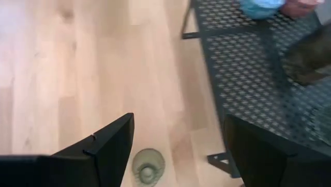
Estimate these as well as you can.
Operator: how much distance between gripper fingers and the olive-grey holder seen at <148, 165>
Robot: Around 0.257 metres.
